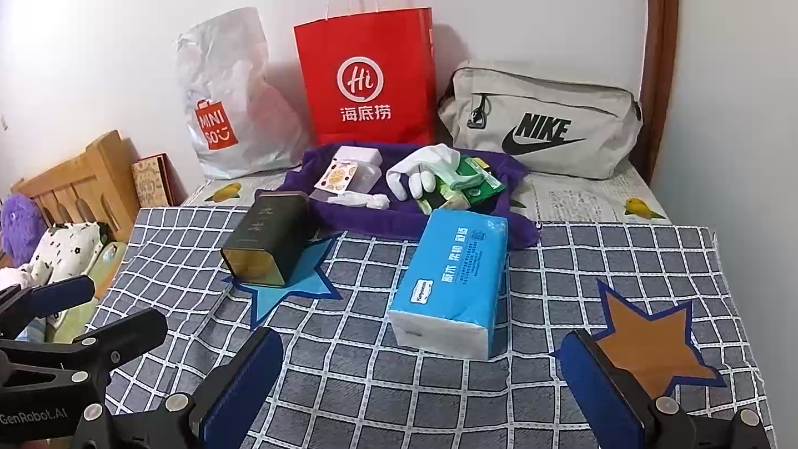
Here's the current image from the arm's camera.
[request] Hey, how wide's the blue tissue pack (centimeters)?
[reply] 8.8
[request] Could you estimate how far the blue tissue pack is from the camera (centimeters)?
[reply] 28.4
[request] depth from camera for the white glove located at (x=425, y=163)
Measure in centimeters.
[reply] 45.9
